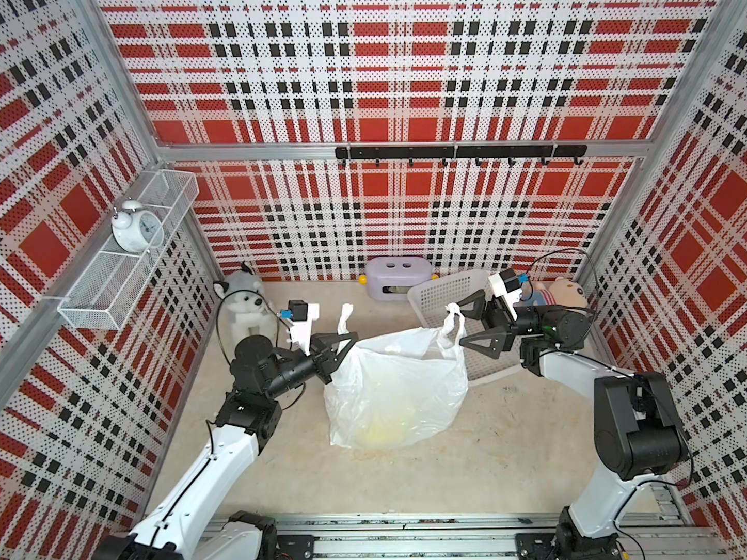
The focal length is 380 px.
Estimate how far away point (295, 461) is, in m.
0.882
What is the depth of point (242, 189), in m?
1.007
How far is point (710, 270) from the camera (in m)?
0.779
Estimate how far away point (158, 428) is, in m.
0.936
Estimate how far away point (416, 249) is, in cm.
121.1
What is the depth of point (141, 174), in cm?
87.5
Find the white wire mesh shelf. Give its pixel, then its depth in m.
(139, 237), 0.712 m
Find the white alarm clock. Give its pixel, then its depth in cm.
(134, 229), 70.9 cm
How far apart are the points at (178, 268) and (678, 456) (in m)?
1.148
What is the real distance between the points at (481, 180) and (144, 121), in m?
0.814
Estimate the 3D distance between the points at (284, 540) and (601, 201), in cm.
114.8
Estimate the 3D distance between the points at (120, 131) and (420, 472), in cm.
99.4
